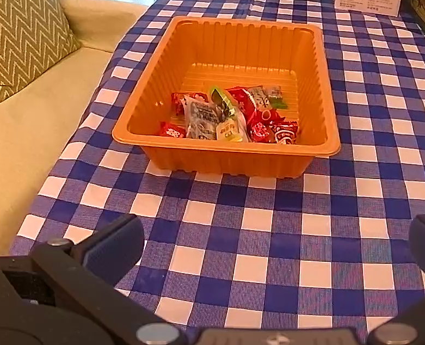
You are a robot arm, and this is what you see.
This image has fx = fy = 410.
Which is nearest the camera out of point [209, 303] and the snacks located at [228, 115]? Point [209, 303] is nearer the lens.
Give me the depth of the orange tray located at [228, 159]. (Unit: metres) Roughly 0.401 metres.
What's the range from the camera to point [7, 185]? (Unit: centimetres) That's 89.8 centimetres.
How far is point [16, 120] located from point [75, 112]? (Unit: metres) About 0.180 metres.
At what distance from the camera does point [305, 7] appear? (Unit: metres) Estimated at 0.738 metres.
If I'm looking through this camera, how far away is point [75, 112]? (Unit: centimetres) Close to 108.1 centimetres.
